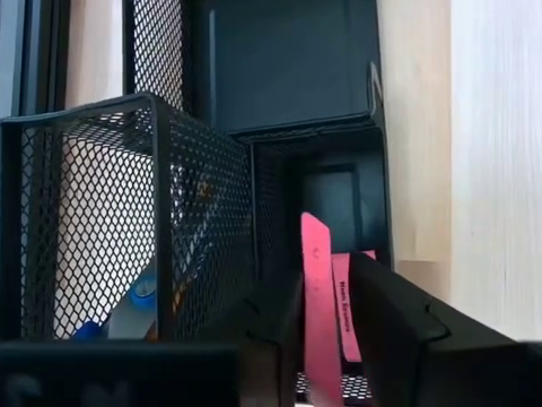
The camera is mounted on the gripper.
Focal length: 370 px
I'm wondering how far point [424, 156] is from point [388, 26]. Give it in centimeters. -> 6.4 cm
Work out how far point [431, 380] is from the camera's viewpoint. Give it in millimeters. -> 52 mm
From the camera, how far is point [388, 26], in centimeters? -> 16.9 cm
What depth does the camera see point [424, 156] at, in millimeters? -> 160 mm
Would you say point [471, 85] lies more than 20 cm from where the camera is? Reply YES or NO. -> NO
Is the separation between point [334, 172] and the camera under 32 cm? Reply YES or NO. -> YES
